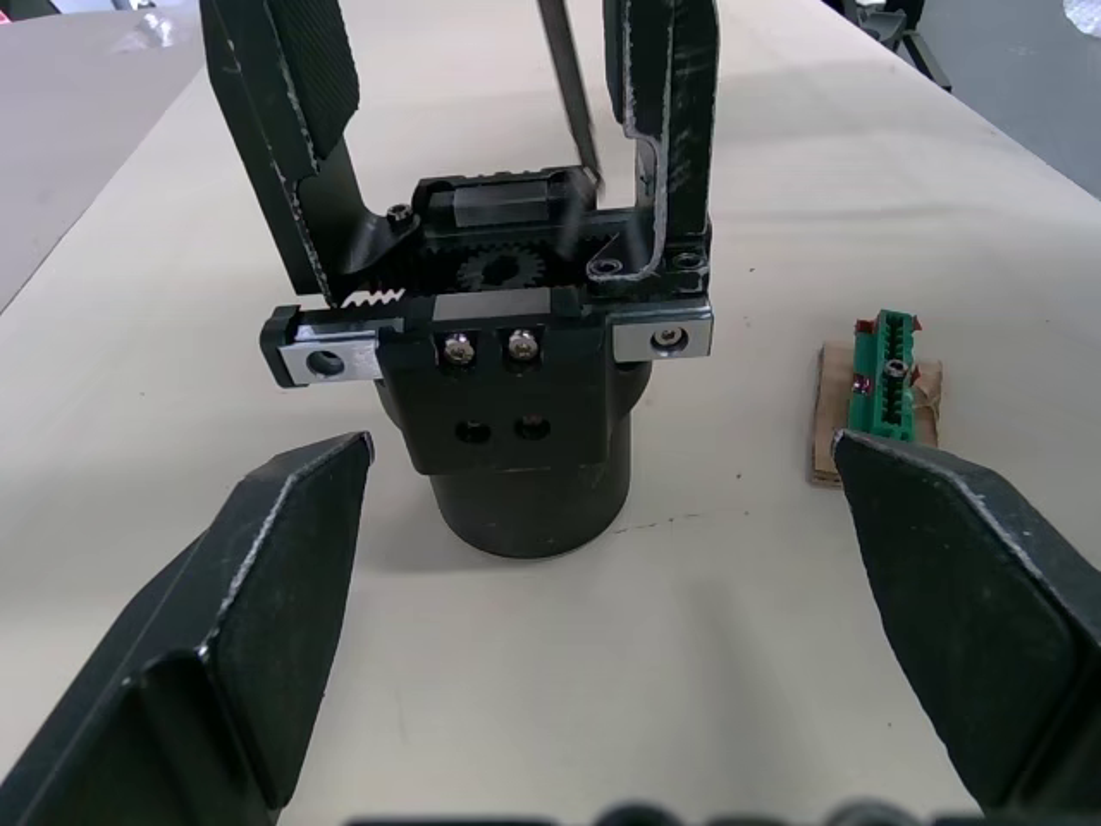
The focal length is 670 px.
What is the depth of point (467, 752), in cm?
11.8
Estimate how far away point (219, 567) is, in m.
0.06
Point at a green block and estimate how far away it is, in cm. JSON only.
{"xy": [881, 405], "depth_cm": 15.2}
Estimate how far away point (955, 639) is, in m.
0.07
